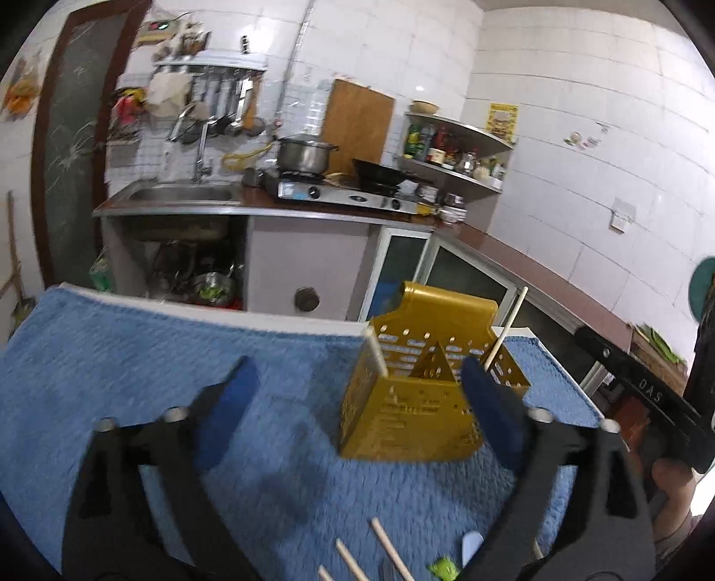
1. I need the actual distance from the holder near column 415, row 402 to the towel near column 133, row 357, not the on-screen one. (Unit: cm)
32.1 cm
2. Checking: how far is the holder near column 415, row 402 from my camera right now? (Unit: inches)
7.5 in
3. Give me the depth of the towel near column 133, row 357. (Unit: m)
0.246 m
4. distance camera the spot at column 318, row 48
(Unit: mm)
1113 mm
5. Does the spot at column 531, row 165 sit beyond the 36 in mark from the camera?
yes
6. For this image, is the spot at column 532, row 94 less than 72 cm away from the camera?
no
